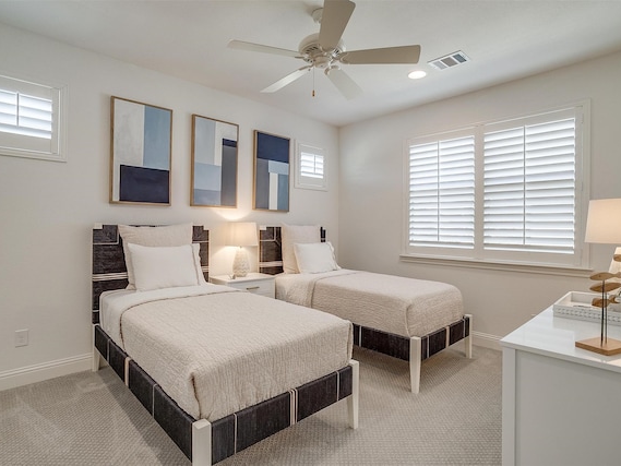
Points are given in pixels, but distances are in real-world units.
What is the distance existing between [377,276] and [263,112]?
2.39 m

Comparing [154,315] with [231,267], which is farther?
[231,267]

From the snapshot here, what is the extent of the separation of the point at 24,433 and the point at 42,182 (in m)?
1.78

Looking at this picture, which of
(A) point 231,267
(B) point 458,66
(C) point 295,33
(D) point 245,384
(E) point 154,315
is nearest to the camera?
(D) point 245,384

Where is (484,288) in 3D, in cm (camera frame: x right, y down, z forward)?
(184, 59, 368)

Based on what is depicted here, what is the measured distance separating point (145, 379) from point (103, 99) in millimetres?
2469

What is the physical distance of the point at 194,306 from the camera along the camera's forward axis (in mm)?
2364

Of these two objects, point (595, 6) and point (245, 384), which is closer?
point (245, 384)

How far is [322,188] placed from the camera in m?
4.94

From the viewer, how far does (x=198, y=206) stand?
3616mm

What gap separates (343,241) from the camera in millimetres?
5121

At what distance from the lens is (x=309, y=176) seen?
4.76 metres

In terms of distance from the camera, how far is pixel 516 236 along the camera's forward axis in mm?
3438

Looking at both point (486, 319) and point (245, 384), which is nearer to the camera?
point (245, 384)

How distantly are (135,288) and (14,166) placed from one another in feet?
4.21

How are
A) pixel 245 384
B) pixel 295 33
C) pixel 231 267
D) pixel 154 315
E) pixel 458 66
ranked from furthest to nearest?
pixel 231 267
pixel 458 66
pixel 295 33
pixel 154 315
pixel 245 384

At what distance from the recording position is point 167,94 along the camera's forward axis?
338 cm

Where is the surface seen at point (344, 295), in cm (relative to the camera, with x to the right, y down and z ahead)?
(31, 58, 320)

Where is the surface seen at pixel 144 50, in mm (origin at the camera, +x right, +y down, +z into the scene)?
(-1411, -1549, 2889)

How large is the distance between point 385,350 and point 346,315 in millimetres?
488

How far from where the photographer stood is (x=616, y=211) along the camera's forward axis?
5.75 feet

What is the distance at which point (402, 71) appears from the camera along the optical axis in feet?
10.7

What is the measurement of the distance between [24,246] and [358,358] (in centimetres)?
301
